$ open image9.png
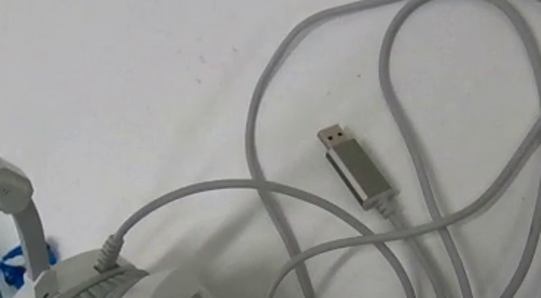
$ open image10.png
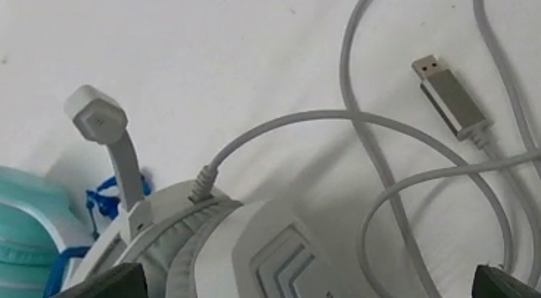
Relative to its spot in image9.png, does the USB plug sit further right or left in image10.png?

right

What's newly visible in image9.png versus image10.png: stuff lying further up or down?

up

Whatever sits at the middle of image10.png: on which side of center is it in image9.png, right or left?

left

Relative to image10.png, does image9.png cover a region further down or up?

up

